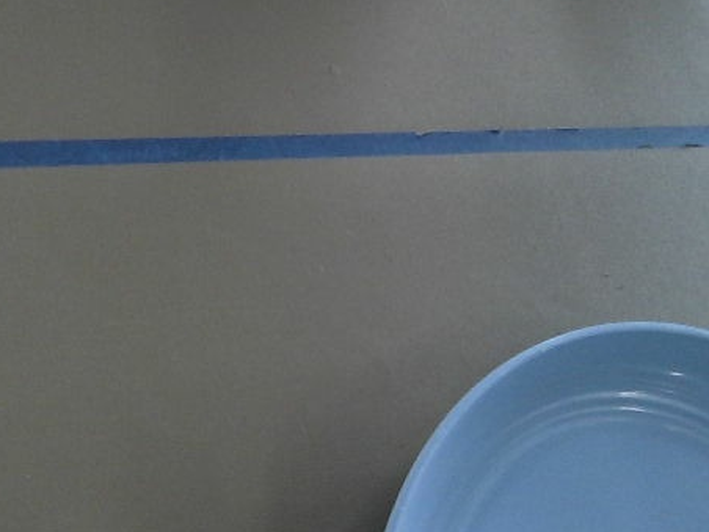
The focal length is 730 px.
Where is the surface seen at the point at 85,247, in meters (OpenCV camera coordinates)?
(-0.082, -0.006, 0.220)

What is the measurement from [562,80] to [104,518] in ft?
0.768

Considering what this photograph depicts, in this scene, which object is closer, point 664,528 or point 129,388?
point 129,388

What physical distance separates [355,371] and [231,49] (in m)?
0.124

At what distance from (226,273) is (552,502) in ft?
0.399

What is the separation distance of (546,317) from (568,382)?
0.037 meters

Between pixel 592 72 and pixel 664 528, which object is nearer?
pixel 664 528

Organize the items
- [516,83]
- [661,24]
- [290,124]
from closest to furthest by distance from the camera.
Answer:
[290,124], [516,83], [661,24]

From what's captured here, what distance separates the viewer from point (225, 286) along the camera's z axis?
0.227 metres

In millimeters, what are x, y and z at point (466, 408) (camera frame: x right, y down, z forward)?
(31, 39, 202)

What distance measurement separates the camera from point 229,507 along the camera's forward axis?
20.2 cm

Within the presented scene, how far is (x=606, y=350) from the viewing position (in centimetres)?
22.3

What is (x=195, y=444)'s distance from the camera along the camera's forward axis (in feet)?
0.675

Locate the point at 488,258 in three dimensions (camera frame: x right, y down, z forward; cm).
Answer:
(4.7, -0.3, 25.8)

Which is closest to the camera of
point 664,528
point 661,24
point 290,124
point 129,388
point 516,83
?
point 129,388

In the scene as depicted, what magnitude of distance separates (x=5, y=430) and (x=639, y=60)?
28.0 cm

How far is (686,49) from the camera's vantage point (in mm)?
327

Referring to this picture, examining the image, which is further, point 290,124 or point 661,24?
point 661,24

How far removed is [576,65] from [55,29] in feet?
0.659

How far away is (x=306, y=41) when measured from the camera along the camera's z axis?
10.76 inches

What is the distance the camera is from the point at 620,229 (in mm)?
279

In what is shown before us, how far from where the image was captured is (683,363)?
0.232 metres

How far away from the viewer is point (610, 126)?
29.8 cm
